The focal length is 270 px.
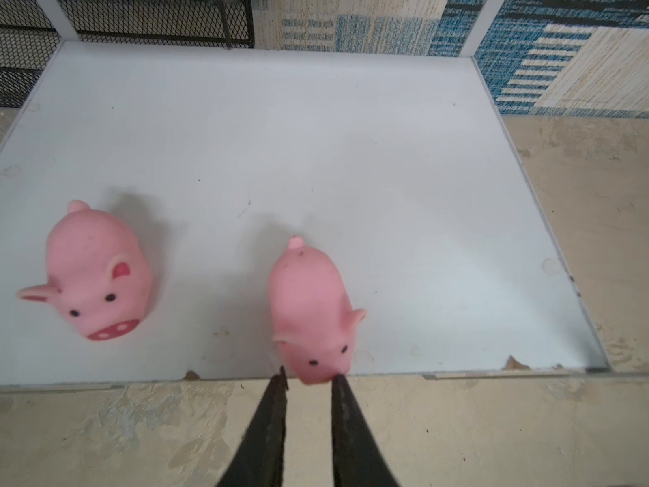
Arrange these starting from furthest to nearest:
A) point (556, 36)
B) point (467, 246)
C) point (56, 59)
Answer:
point (556, 36) > point (56, 59) > point (467, 246)

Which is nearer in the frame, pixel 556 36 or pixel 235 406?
pixel 235 406

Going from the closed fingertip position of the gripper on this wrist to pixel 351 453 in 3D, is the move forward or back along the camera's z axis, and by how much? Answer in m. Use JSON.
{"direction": "back", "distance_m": 0.033}

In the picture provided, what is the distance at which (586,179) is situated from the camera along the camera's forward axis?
0.39 metres

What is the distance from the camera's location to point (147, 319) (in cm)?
11.0

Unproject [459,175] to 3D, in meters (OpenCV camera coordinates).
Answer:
(0.075, -0.036, 0.157)

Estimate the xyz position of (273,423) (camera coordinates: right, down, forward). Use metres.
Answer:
(-0.013, 0.043, 0.071)

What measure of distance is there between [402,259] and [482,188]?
6.6 cm

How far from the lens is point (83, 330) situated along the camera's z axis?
0.303ft

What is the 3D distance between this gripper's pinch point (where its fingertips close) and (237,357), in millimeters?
32

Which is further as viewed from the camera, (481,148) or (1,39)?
(1,39)

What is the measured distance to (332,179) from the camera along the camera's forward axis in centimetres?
14.7

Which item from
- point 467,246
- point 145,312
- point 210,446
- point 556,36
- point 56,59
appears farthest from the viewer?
point 556,36

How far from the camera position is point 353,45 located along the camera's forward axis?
35.8cm

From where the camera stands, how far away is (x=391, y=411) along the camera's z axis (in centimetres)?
25.4

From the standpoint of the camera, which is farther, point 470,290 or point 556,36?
point 556,36

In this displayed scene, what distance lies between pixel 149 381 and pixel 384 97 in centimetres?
18.9

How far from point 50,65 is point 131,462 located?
0.914ft

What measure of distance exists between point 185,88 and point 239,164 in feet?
0.22

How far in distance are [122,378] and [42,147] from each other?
0.13 m

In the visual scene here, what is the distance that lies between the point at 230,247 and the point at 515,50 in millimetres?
472

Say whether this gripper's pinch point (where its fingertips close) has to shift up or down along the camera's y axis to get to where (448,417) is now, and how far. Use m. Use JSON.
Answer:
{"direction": "down", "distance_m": 0.099}

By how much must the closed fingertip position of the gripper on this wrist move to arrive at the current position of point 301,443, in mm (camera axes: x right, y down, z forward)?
(-14, 111, 141)

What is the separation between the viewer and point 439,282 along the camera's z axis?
130 millimetres

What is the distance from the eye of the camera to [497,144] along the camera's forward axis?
0.17 m

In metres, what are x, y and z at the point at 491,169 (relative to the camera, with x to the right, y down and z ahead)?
(0.096, -0.040, 0.161)

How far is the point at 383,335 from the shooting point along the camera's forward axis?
0.12 metres
